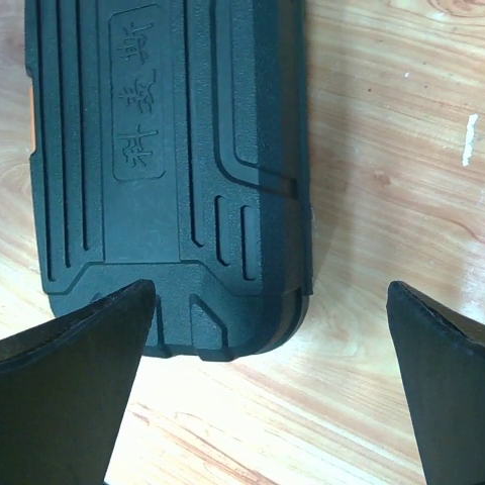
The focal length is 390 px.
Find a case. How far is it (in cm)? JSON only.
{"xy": [168, 131], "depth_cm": 17.7}
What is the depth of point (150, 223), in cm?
18.1
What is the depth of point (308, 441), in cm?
23.0
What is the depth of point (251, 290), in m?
0.17
